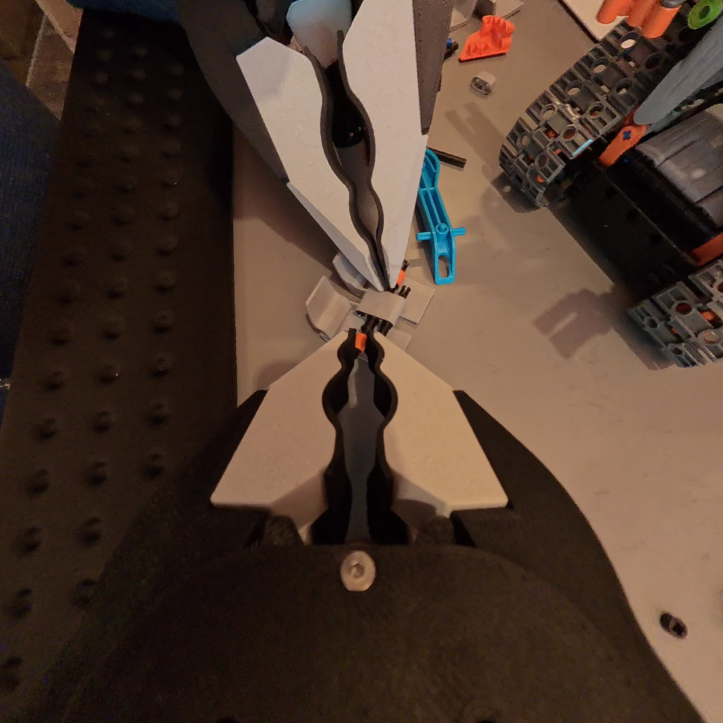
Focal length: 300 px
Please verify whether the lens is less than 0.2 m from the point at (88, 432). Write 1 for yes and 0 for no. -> 1
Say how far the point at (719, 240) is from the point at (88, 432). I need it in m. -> Around 0.290 m.
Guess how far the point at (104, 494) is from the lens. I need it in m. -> Around 0.125 m.
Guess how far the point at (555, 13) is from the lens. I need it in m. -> Around 0.246 m.
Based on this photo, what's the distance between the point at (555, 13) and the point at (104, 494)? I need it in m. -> Around 0.443 m.
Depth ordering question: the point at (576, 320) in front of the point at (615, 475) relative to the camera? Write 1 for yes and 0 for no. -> 0
